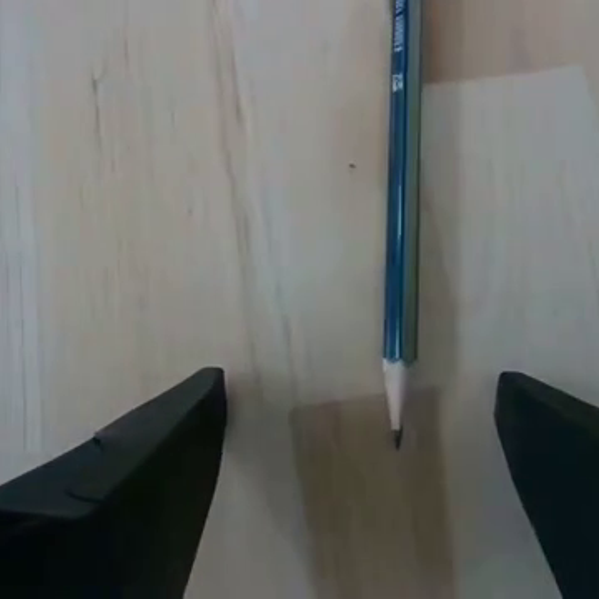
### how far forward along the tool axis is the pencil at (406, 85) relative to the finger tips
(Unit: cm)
I'd say 3.9 centimetres.

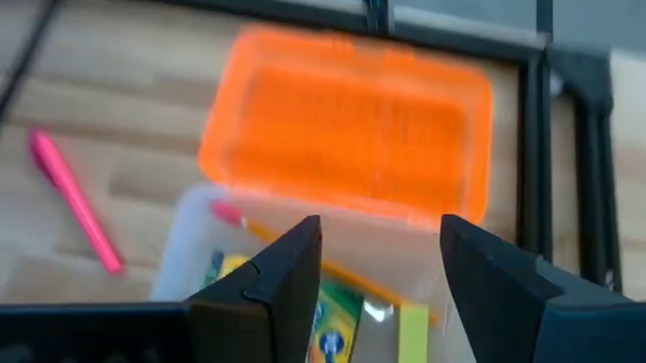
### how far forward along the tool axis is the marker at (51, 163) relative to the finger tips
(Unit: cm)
I'd say 16.2 centimetres.

